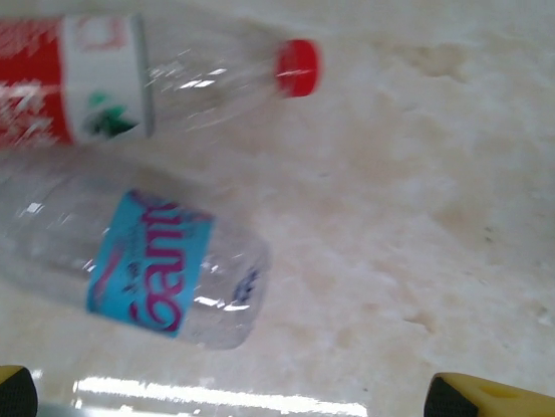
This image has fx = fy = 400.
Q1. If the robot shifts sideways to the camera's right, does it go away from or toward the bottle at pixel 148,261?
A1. away from

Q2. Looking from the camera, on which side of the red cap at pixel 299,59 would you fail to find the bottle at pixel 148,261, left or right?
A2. right

